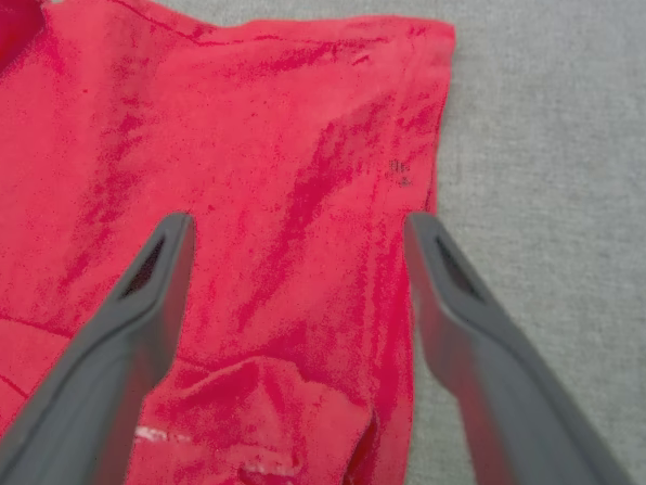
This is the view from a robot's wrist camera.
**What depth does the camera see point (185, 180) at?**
18.6 centimeters

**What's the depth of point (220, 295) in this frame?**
16.4 centimeters

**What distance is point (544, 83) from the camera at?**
21.1 centimeters

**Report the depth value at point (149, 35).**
21.6 centimeters

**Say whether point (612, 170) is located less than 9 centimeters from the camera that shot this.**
No

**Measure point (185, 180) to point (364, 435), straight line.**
10.3 centimeters

